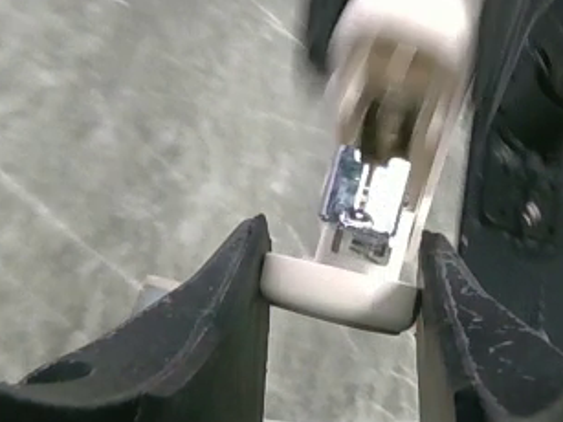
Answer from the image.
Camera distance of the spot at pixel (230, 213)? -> about 0.467 m
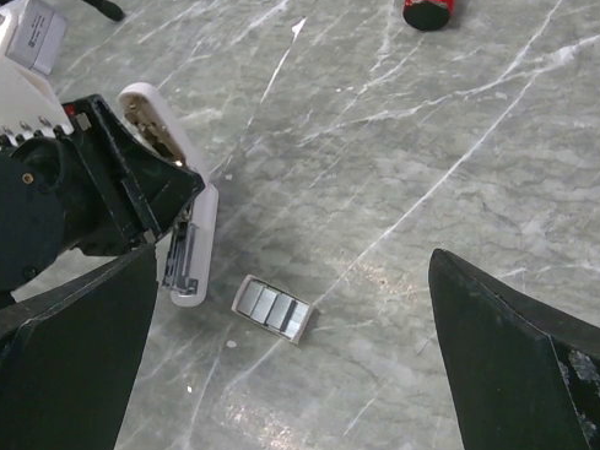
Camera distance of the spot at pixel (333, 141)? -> about 0.397 m
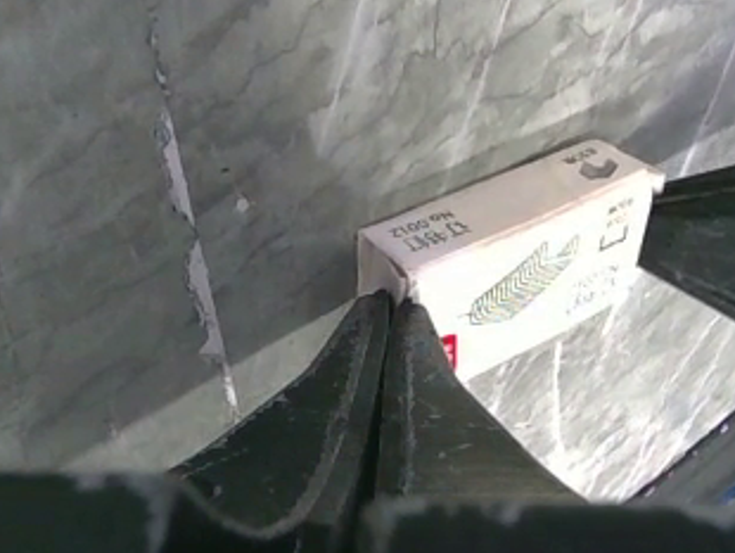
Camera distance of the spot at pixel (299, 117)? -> about 0.129 m
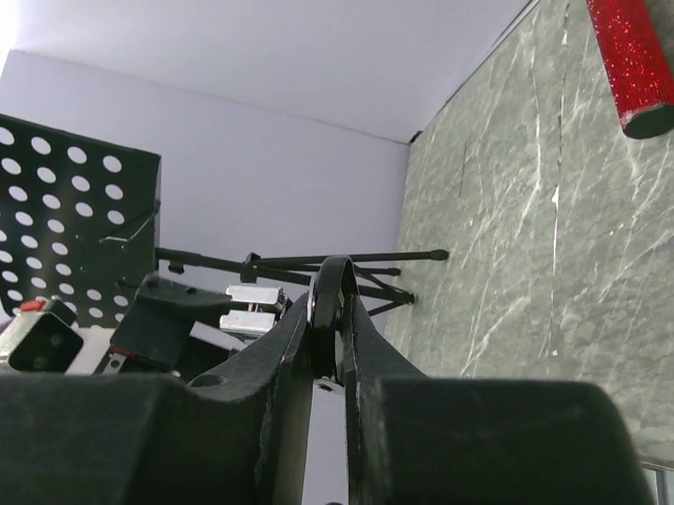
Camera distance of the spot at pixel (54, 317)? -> about 0.282 m
